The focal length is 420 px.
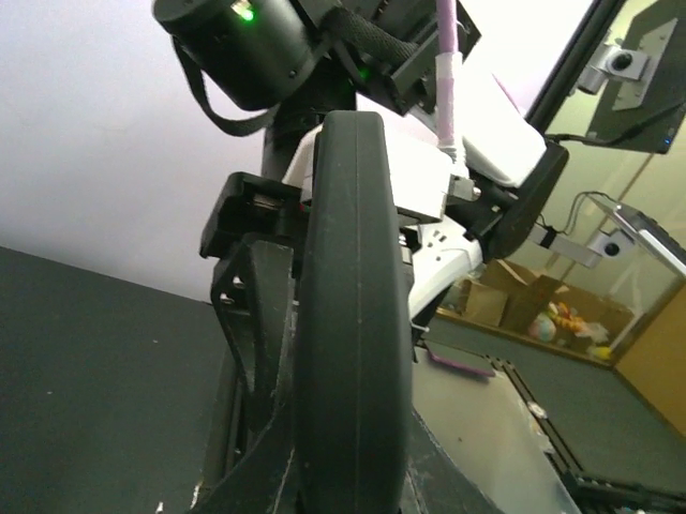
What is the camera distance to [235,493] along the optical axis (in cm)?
6.1

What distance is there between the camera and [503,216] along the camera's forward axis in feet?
1.37

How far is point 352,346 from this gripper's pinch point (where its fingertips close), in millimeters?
44

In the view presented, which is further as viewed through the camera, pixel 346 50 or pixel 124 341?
pixel 124 341

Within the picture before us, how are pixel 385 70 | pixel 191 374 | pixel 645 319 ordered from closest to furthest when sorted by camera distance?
pixel 385 70, pixel 191 374, pixel 645 319

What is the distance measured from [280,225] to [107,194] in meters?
0.57

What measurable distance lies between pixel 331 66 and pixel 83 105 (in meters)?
0.49

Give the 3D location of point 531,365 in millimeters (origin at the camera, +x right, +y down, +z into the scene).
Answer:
(1292, 730, 2897)

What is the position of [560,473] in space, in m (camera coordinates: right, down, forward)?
(0.346, 0.343, 0.668)

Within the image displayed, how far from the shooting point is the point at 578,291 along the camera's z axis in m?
3.11

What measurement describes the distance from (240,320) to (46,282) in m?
0.51

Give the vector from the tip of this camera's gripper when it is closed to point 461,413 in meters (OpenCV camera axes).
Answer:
(0.193, 0.221, 0.597)

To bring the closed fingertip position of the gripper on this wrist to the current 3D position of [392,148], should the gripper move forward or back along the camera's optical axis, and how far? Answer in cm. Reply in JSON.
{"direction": "forward", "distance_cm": 4.3}

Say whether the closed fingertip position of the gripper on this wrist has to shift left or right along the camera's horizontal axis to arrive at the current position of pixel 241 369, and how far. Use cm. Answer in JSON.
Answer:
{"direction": "left", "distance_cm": 4.6}

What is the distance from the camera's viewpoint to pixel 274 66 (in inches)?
7.75

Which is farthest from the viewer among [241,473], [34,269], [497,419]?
[497,419]

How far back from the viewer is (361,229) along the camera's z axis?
68mm

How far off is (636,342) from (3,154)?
154.92 inches

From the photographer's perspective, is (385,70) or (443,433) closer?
(443,433)

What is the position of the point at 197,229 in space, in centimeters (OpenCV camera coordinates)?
(-23.8, -5.0, 68.3)

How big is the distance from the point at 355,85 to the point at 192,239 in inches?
20.18

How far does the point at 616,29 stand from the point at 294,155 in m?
0.67

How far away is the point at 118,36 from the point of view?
54.2cm

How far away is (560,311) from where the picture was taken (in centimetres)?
318.0

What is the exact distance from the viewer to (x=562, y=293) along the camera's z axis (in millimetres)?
3105

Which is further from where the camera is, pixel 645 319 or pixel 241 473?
pixel 645 319

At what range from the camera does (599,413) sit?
2.67m
